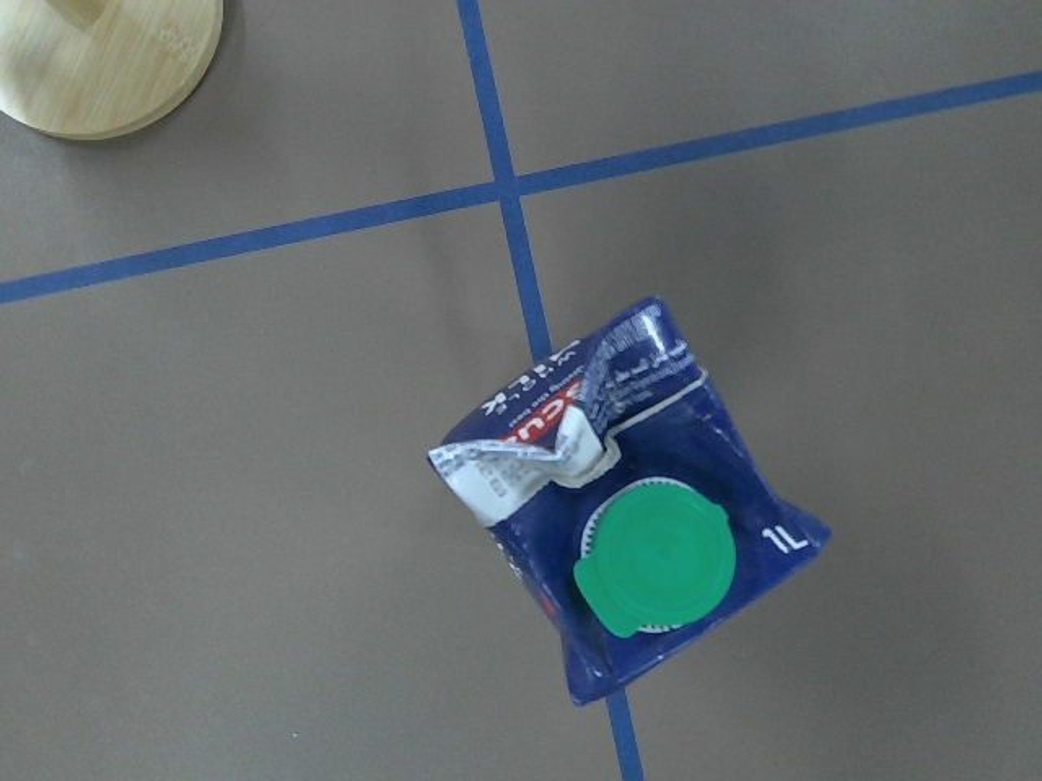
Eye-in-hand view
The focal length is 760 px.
* **the green cap at pixel [656, 568] est. width (m):** 0.035
